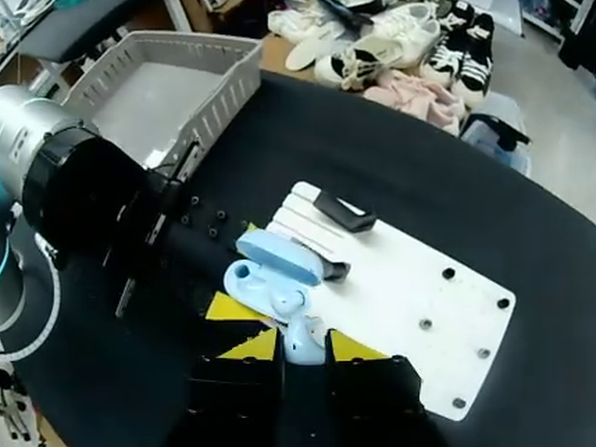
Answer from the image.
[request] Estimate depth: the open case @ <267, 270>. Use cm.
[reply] 16 centimetres
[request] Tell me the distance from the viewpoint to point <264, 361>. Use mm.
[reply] 89 millimetres
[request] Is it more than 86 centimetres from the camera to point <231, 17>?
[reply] yes
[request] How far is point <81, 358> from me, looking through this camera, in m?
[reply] 0.29 metres
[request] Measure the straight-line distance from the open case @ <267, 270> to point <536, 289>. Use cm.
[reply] 34 centimetres
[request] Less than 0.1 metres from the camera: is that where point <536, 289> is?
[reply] no
